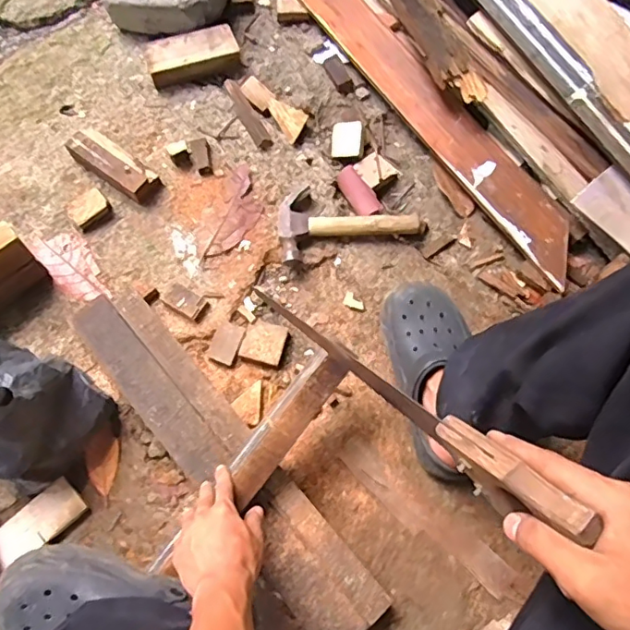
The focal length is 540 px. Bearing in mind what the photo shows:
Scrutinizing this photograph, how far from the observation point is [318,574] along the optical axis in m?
0.675

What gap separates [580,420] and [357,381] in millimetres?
375

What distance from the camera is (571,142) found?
2.754 ft

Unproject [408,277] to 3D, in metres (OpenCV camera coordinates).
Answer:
(0.144, -0.057, 0.832)

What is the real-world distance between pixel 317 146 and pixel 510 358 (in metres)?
0.542

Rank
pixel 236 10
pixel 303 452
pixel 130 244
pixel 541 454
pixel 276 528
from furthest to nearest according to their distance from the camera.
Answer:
pixel 236 10, pixel 130 244, pixel 303 452, pixel 276 528, pixel 541 454

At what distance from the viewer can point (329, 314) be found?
0.826 m

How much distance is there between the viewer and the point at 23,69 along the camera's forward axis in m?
0.935

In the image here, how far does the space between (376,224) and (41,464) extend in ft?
1.832

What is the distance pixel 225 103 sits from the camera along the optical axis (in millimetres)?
917

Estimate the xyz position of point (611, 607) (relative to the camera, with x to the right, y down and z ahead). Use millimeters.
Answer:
(158, 156, 289)

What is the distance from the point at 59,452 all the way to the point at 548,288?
2.350ft

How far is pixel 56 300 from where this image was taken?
2.659 ft

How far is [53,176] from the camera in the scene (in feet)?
2.856

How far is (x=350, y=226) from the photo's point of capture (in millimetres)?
815

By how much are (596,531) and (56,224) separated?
82.1cm

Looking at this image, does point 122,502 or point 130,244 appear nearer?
point 122,502

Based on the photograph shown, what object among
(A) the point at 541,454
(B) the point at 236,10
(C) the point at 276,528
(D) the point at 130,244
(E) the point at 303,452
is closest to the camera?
(A) the point at 541,454

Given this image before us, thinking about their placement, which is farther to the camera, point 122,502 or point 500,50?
point 500,50

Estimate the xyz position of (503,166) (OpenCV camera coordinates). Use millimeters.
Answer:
(295, -231, 846)

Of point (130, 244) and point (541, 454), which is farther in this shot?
point (130, 244)

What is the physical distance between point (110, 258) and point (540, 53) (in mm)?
736

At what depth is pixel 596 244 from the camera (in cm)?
84.1
